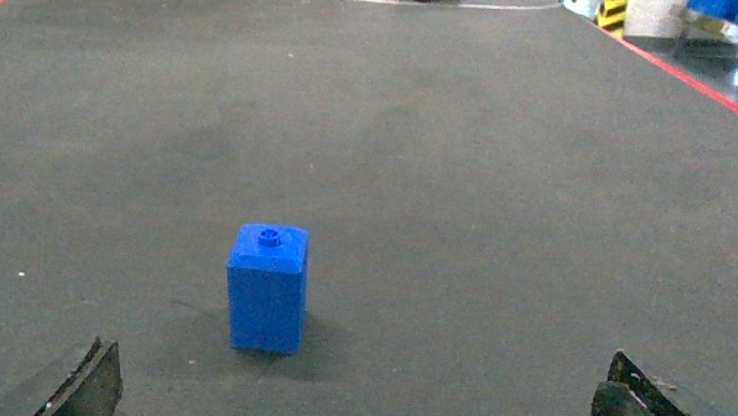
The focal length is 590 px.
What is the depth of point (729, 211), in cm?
58.9
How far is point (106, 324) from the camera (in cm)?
40.7
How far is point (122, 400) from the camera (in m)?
0.35
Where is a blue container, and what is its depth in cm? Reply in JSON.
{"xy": [267, 268], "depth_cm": 35.4}
